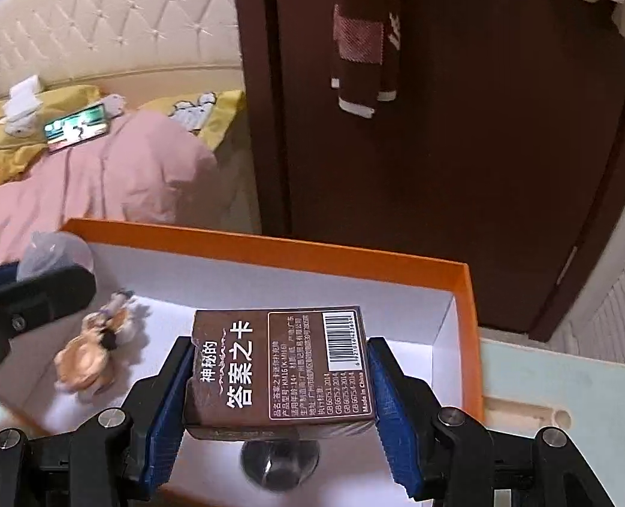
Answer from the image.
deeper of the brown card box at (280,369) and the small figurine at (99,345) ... small figurine
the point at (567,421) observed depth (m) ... 0.164
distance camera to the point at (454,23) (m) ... 0.476
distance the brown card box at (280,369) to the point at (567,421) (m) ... 0.186
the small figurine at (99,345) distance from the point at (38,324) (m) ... 0.090
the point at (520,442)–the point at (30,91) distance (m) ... 1.138
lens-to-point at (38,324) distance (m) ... 0.099
